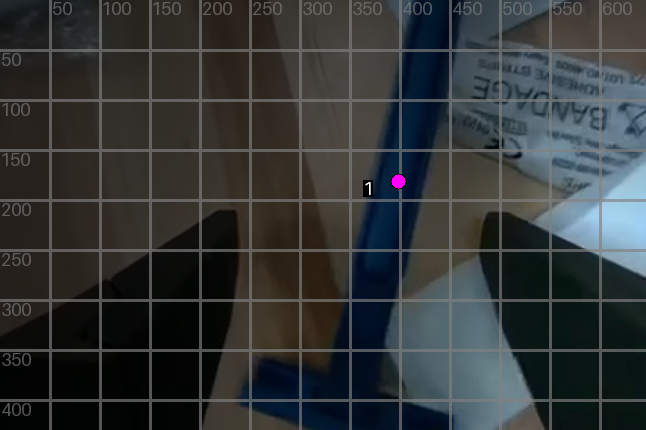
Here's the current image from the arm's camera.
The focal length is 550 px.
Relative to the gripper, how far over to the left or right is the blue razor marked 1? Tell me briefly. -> Around 0.5 cm to the right.
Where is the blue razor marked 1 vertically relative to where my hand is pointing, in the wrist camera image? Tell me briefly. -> That's 1.5 cm up, gripper frame.
